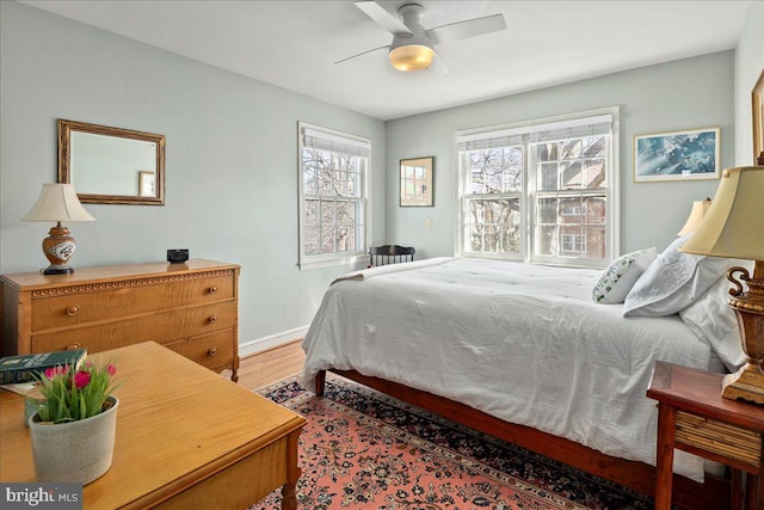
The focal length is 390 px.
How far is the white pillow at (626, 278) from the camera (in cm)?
192.3
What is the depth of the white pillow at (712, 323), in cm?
143.6
